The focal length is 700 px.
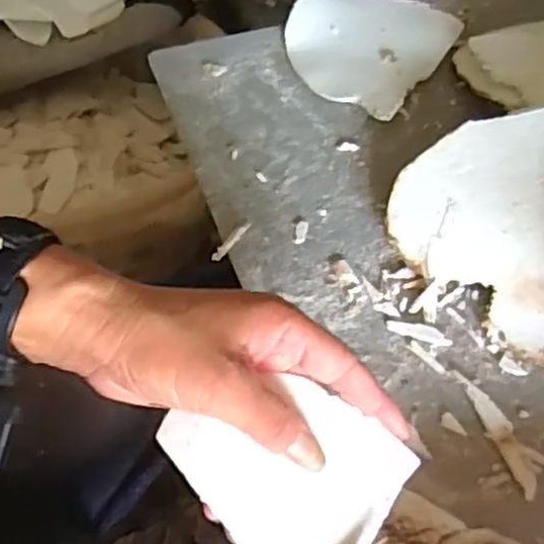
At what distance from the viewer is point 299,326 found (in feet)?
1.039

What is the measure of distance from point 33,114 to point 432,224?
77.7 centimetres

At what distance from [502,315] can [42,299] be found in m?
0.274

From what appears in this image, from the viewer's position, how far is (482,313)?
441 millimetres

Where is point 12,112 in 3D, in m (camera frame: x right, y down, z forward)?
(-0.385, -0.238, 1.040)

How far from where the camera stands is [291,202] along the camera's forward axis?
487 mm

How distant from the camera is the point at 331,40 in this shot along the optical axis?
57.2 cm

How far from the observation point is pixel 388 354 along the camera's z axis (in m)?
0.431

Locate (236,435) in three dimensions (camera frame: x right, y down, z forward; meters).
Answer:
(-0.015, 0.070, 0.321)

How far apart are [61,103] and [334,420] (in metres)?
0.876

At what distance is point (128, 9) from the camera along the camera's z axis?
0.993 m

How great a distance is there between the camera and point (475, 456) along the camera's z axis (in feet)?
1.306

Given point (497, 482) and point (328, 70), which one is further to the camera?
point (328, 70)

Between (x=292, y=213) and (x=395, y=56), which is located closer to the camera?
(x=292, y=213)

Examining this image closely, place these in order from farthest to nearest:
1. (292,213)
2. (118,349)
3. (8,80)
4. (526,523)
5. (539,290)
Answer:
(8,80), (292,213), (539,290), (526,523), (118,349)

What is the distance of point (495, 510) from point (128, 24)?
828 millimetres

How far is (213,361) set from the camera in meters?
0.289

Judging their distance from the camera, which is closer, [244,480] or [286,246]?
[244,480]

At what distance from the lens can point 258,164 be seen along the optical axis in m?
0.504

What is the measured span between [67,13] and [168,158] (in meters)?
0.253

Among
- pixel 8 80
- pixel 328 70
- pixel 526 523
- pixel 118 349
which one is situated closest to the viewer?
pixel 118 349

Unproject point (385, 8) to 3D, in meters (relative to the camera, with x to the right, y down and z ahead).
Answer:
(0.101, -0.234, 0.598)

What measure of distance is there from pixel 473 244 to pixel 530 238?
0.035 m
